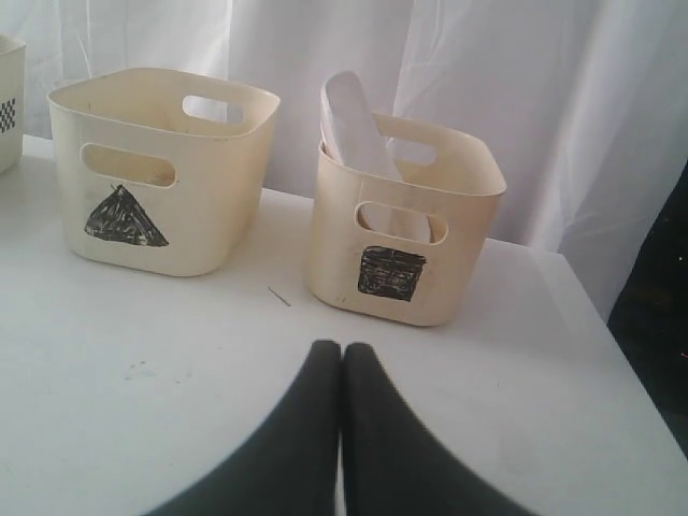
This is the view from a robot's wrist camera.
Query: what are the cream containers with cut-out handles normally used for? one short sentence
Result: They are used for storing and carrying things.
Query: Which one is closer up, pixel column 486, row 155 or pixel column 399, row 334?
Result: Pixel column 399, row 334.
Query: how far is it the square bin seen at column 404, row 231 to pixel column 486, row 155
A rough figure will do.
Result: Around 0.17 m.
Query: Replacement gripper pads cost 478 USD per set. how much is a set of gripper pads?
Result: 478 USD
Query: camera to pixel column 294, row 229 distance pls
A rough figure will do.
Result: Around 0.68 m.
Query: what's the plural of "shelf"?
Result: shelves
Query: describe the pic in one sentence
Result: Cream bins with black markings stand on a white table in front of a pale curtain, one of them holding a pale flat item, with dark gripper fingers in the foreground.
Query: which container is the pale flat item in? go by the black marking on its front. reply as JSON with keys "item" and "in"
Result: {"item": "pale flat item", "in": "bin with the black square marking"}
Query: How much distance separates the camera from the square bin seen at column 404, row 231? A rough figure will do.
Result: Around 0.48 m.
